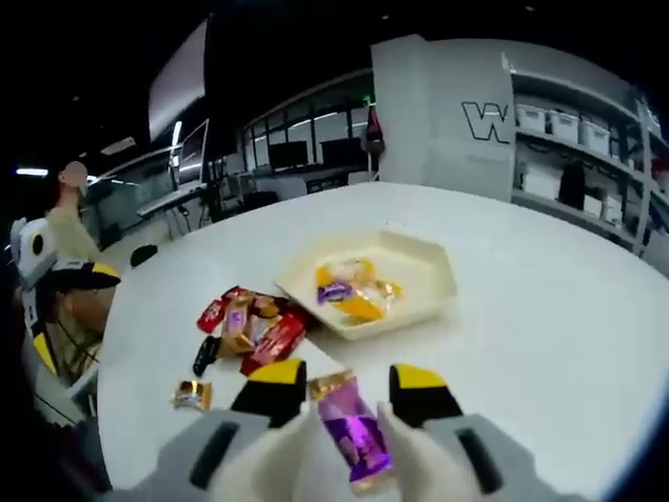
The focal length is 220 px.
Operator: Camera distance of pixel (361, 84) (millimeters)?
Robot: 2569mm from the camera.
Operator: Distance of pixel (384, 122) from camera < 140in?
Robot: yes
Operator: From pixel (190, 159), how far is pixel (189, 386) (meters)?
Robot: roughly 0.861m
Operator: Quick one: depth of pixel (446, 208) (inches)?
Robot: Looks like 23.5in.
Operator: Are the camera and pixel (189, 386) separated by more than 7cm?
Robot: yes
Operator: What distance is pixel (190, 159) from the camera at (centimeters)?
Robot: Roughly 63.1cm from the viewpoint.
